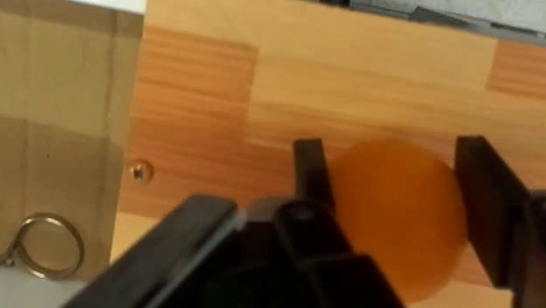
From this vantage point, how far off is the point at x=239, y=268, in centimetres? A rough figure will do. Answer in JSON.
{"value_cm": 12}
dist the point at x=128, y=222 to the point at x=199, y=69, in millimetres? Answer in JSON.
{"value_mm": 62}
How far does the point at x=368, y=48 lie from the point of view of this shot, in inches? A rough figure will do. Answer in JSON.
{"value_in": 8}
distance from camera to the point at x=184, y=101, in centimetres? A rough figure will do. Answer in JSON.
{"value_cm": 23}
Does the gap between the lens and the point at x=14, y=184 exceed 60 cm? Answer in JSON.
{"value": false}
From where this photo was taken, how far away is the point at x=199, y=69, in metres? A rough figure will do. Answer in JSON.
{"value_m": 0.23}
